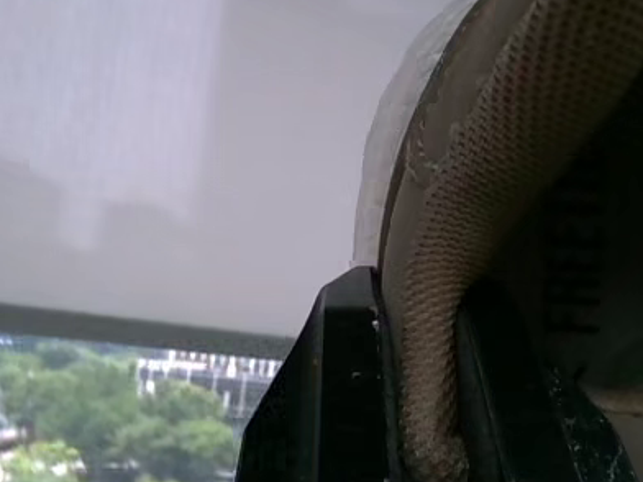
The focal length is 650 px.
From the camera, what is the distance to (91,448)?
767mm

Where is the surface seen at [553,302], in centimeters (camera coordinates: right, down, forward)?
(3.8, 1.0, 10.4)

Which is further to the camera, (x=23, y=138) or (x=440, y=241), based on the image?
(x=23, y=138)

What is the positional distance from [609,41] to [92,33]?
2.621ft

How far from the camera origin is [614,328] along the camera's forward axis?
10.4cm

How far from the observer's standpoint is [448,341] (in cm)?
7.2

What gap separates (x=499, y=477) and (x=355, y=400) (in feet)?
0.052

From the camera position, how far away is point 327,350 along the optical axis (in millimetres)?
72

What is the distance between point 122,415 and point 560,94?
31.16 inches

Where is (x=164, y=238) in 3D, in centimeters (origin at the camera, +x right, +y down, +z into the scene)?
(-18.9, -0.3, 78.6)

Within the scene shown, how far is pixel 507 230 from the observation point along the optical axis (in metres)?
0.072

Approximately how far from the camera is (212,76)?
80.8 centimetres

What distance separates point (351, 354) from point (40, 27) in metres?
0.794

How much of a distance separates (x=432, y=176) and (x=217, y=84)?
30.62 inches

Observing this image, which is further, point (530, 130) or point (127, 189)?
point (127, 189)

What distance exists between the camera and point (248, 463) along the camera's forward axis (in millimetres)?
64

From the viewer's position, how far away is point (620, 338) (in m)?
0.104

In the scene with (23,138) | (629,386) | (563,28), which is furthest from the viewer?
(23,138)

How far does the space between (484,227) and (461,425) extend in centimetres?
2.2

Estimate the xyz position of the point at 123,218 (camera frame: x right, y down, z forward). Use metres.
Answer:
(-0.234, -0.026, 0.773)

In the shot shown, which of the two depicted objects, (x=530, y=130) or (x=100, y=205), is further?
(x=100, y=205)

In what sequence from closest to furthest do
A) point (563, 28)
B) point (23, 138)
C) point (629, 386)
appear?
point (563, 28) → point (629, 386) → point (23, 138)

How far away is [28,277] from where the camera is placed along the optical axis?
74.1cm
